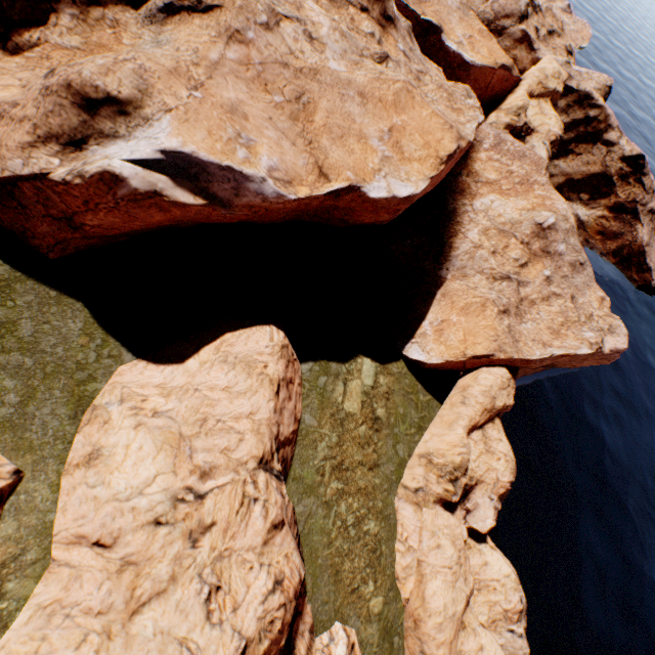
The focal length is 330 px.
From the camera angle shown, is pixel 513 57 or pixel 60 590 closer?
pixel 60 590

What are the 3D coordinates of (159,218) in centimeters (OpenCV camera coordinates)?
(-718, -465, 1397)

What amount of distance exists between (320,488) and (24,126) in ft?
68.6

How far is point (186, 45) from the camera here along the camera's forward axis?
15.9 meters

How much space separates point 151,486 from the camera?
11.9 m

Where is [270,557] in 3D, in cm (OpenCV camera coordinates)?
(-229, 926, 1320)

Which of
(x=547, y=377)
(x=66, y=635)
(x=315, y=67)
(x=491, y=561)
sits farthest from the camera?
(x=547, y=377)

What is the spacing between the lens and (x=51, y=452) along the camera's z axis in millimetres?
12539

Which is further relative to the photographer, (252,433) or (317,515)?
(317,515)

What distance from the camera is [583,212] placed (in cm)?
5334

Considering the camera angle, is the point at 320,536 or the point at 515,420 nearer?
the point at 320,536

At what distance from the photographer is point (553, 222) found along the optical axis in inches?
1235

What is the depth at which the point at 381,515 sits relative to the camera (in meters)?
20.6

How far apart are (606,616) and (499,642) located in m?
13.0

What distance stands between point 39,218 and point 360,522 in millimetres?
22025

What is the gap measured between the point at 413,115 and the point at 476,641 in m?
33.4

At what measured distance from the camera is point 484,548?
2388cm

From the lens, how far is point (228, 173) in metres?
14.4

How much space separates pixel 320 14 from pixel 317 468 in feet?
102

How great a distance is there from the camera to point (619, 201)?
167ft

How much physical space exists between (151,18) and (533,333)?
3330 cm

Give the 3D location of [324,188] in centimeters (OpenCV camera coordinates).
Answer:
(-13, -723, 1708)

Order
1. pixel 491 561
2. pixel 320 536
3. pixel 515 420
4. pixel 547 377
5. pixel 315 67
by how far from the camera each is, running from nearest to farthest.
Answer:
pixel 320 536 < pixel 315 67 < pixel 491 561 < pixel 515 420 < pixel 547 377
